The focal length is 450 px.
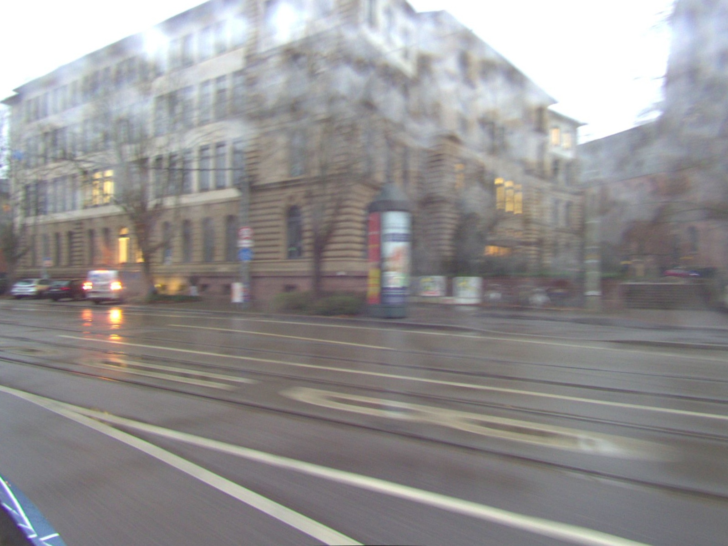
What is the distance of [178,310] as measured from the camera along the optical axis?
21987 mm

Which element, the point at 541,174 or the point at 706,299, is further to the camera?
the point at 541,174

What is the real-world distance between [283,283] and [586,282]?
1617 centimetres

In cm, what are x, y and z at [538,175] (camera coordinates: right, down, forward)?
(1696, -916, 4368)

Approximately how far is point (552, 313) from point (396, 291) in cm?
719

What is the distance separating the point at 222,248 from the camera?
3034cm

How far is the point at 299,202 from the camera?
86.4 ft

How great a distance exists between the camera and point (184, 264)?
32.2 m

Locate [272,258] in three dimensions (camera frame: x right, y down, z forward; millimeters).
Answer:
(-5486, -861, 27428)

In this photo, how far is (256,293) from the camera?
27.8 m

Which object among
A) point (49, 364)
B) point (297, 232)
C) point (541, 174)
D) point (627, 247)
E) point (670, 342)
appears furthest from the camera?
point (541, 174)

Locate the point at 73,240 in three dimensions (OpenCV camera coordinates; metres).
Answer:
(-25.83, -2.78, 40.82)

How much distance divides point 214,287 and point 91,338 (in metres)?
19.5

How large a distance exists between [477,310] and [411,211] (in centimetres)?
650

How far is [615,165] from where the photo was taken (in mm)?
28666

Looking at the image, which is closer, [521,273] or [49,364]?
[49,364]

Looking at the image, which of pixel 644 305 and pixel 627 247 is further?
pixel 644 305

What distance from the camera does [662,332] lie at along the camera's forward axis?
11884 millimetres

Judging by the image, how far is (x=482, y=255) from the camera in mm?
25095

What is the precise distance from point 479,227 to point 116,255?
95.2 ft

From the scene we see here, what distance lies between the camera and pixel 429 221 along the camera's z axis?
31.9m

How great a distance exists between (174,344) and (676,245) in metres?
90.5

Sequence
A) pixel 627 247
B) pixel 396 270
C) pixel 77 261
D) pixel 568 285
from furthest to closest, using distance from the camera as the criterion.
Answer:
pixel 77 261 > pixel 568 285 > pixel 627 247 > pixel 396 270
